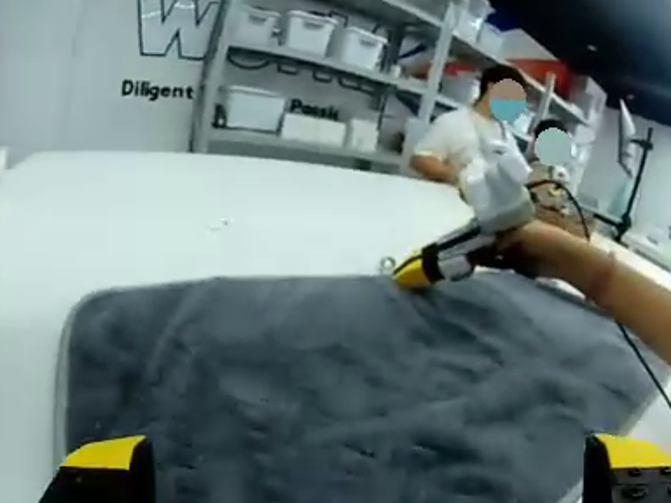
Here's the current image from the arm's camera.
Measured from the camera, point column 369, row 364 is 28.1 centimetres away.
Between point column 624, row 149 and point column 551, row 70, the distance is 330.2 centimetres.
Looking at point column 502, row 186 and point column 551, row 70, the one further back is point column 551, row 70.
The range from the camera to point column 208, row 374 is 23.1 centimetres.
Measured point to point, point column 502, row 186 and point column 208, row 374 are 32.2 centimetres apart.
Taking depth into account, point column 369, row 364 and point column 456, row 332 are 12.0 centimetres apart.
